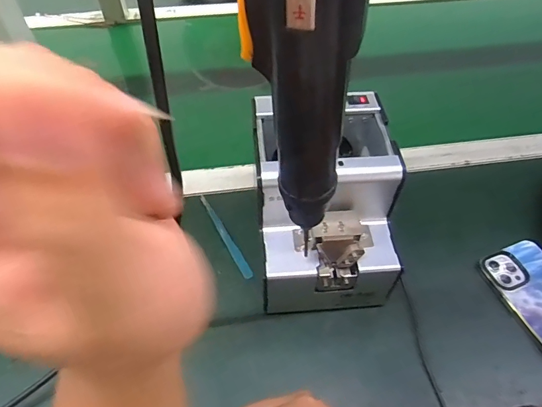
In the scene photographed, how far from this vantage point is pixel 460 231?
532 mm

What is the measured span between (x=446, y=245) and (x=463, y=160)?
13.4 centimetres

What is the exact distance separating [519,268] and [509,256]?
16 millimetres

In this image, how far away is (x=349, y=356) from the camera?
40.1 cm

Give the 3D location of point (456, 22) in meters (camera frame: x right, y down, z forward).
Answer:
(0.758, -0.739, 1.648)

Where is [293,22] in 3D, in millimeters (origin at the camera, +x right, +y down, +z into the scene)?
(8, -62, 139)

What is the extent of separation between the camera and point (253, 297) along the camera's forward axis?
425mm

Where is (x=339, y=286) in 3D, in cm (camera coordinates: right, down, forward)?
(6.5, 7.8, 38.0)

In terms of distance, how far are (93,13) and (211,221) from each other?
0.561 meters

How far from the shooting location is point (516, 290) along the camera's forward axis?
16.66 inches

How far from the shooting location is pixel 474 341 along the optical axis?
39.9cm

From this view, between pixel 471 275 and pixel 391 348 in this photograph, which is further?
pixel 471 275

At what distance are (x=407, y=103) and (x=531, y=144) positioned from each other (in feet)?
2.554

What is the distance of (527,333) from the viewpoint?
0.399 metres

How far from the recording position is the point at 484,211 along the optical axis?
52.8cm

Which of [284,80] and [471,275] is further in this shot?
[471,275]

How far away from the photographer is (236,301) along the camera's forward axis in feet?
1.385

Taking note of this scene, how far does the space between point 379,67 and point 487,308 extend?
1.029 meters

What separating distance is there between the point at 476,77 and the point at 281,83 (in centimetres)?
103.2

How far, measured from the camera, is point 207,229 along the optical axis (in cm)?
47.6

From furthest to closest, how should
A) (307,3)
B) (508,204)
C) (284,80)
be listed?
1. (508,204)
2. (284,80)
3. (307,3)

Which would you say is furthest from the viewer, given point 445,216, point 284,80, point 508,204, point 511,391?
point 445,216

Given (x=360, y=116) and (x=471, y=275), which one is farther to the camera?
(x=471, y=275)
